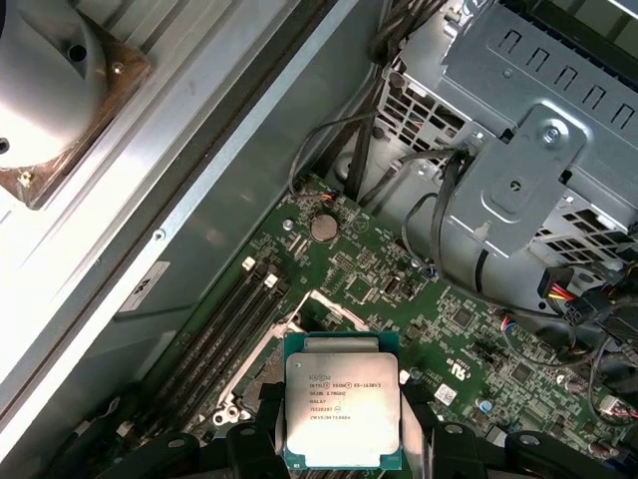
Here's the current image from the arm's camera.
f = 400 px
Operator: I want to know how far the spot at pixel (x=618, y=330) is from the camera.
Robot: 23.4 cm
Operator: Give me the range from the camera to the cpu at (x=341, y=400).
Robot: 14.4 cm
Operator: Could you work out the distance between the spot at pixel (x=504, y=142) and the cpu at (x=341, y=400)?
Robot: 17.1 cm
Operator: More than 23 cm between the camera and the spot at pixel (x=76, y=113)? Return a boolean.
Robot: true
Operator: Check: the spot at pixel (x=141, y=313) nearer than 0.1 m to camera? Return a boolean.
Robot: false
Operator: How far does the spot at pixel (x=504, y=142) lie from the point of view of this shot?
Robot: 22.3 cm
